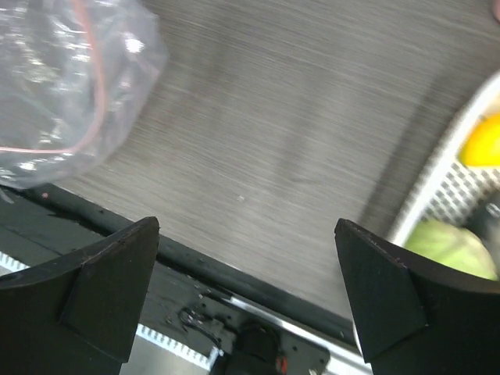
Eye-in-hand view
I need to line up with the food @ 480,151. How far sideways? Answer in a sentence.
Relative to the jaws, the side-to-side position of the food @ 480,151 is 0.241 m right.

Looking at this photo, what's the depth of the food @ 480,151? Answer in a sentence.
Measured from the camera, the food @ 480,151 is 0.315 m away.

